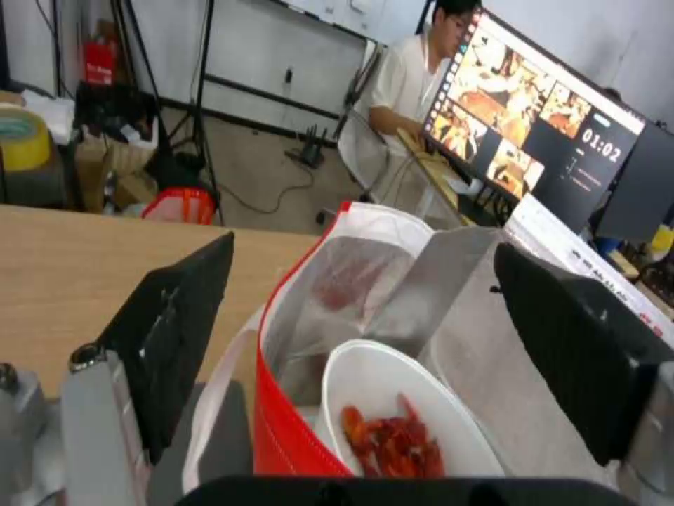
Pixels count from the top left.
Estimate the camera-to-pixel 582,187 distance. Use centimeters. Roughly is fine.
113 cm

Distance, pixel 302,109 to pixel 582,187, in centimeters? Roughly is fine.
220 cm

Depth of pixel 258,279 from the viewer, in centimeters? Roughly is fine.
62 cm

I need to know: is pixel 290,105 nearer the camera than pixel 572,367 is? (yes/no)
no

